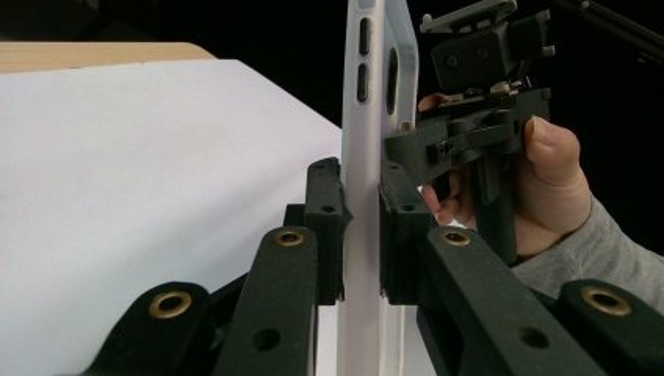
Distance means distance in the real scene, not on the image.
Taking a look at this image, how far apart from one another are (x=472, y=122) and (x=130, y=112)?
1.117 feet

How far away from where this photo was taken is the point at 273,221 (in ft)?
1.074

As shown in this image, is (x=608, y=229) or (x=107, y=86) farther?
(x=107, y=86)

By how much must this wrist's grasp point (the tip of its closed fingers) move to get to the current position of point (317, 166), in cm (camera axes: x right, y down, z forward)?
(-1.5, -0.9, 0.3)

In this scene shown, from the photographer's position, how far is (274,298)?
5.8 centimetres

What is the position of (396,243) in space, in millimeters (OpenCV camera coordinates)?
(16, 14, 83)

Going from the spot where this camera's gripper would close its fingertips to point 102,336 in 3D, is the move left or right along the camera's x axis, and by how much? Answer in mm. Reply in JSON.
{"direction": "left", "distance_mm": 141}

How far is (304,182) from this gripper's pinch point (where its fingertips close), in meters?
0.294

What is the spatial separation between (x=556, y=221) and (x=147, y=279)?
27.8cm

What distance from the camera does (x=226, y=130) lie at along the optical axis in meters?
0.409

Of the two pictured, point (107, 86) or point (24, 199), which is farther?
point (107, 86)

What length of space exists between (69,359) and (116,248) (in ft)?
0.252

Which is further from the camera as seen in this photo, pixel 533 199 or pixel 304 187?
pixel 304 187

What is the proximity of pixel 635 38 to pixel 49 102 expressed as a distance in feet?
3.971

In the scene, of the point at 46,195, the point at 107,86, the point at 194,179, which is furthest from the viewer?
the point at 107,86

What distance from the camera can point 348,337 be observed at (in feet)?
0.321

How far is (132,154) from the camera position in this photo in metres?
0.310

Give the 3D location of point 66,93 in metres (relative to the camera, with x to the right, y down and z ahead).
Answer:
(-0.261, -0.094, 0.331)

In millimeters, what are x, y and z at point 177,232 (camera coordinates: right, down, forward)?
(-122, 35, 269)

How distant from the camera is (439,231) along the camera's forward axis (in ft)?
0.256

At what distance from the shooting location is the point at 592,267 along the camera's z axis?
23.5cm

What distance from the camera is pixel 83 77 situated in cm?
36.1

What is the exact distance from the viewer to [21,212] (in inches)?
8.88

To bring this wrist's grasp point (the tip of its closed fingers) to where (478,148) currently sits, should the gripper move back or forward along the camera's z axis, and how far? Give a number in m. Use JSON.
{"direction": "forward", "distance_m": 0.057}

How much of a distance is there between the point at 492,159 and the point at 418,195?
11.2 centimetres

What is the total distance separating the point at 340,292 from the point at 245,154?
0.322 m

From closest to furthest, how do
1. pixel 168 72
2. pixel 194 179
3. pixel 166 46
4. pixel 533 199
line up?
pixel 533 199 → pixel 194 179 → pixel 168 72 → pixel 166 46
